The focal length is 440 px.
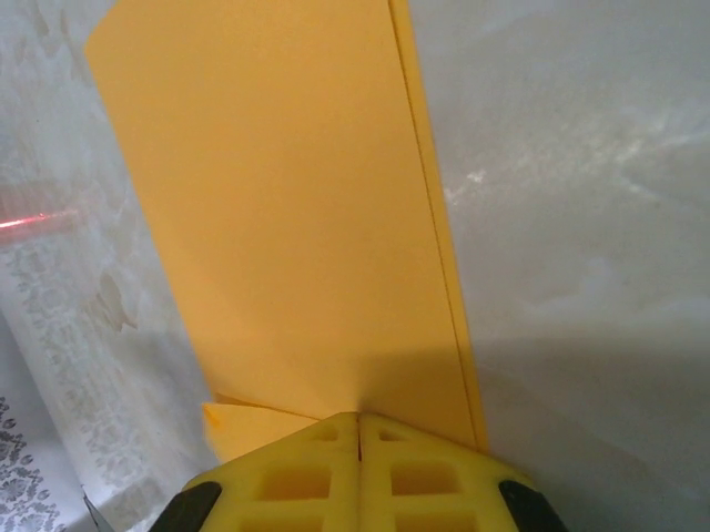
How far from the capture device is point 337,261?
8.0 cm

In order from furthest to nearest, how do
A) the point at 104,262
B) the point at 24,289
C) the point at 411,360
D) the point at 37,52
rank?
the point at 24,289 → the point at 104,262 → the point at 37,52 → the point at 411,360

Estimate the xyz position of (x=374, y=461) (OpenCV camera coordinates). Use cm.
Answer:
(0.3, 3.1, 6.9)

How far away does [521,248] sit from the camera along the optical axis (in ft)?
0.185

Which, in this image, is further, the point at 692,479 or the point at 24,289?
the point at 24,289

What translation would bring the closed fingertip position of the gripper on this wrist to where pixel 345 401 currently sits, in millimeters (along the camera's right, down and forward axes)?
(-3, -7, 1)

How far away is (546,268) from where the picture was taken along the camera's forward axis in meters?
0.055

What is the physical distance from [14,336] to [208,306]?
620 mm

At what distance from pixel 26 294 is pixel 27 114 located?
0.819 ft

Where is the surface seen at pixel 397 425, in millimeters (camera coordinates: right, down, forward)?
(8, 29, 83)

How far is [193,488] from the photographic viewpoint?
6.3 centimetres

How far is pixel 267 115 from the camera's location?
79 millimetres

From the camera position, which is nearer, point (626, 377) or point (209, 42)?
point (626, 377)

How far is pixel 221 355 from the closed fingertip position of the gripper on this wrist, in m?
0.057

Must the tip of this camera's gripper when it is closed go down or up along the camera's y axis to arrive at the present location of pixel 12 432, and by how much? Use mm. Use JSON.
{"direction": "down", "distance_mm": 193}

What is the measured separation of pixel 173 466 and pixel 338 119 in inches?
8.39

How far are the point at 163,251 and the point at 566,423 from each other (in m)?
0.120

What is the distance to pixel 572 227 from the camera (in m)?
0.051

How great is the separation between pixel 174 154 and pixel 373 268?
0.066 metres

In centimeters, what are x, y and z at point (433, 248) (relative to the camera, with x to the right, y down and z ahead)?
(1.2, -0.3, 6.6)

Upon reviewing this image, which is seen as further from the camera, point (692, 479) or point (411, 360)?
point (411, 360)

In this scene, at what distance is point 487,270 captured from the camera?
0.061 meters

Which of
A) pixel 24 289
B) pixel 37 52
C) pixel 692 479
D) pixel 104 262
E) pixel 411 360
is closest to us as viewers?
pixel 692 479

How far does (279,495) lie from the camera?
0.071 metres

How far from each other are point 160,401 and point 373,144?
178mm

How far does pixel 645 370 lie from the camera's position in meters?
0.051

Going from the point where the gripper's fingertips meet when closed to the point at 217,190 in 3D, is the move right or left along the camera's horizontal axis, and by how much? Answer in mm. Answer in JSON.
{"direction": "left", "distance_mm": 32}
